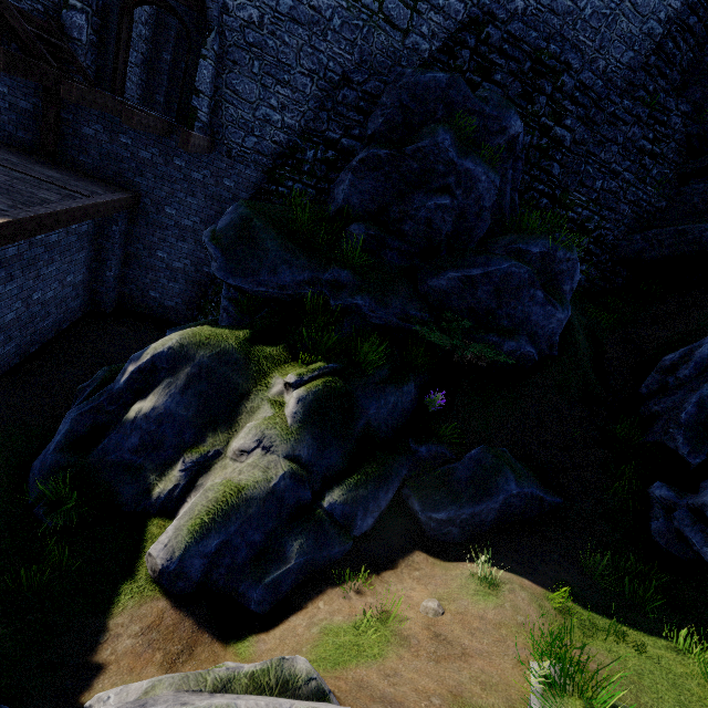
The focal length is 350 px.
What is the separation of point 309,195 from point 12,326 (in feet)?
27.1

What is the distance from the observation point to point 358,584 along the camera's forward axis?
5992mm

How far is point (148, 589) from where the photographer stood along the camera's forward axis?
516cm

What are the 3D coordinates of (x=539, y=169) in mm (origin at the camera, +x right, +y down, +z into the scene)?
(6416, -6378, 12258)

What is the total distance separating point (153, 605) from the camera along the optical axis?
5016 millimetres

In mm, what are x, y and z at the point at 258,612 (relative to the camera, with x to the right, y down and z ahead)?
(-1506, 4065, 5570)

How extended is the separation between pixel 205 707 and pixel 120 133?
13335 millimetres

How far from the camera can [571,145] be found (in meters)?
12.2

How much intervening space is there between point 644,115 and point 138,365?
17.5 m

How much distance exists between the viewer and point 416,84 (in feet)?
30.2

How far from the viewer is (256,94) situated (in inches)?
417

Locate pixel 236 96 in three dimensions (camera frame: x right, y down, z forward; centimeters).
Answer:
(-350, -765, 1053)

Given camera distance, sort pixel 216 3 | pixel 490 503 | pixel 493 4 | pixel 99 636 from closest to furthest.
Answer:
pixel 99 636
pixel 490 503
pixel 216 3
pixel 493 4

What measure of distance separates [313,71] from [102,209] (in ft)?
23.7

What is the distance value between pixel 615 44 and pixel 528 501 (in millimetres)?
14653

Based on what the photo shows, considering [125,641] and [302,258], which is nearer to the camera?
[125,641]

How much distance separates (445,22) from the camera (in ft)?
34.6

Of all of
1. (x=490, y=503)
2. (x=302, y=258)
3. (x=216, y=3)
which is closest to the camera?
(x=490, y=503)

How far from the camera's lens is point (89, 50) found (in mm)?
9766

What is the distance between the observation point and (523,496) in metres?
7.43

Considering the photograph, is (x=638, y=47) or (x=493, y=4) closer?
(x=493, y=4)

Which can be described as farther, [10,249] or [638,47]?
[638,47]

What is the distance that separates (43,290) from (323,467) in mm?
8314
